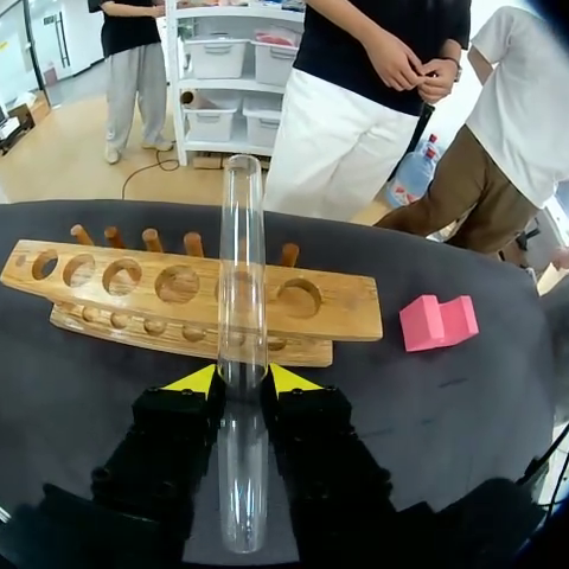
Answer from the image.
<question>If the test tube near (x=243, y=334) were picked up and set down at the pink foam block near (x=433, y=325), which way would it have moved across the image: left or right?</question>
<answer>right</answer>
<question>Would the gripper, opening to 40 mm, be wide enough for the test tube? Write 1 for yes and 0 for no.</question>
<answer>1</answer>
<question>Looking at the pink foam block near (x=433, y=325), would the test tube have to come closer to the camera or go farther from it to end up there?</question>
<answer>farther</answer>
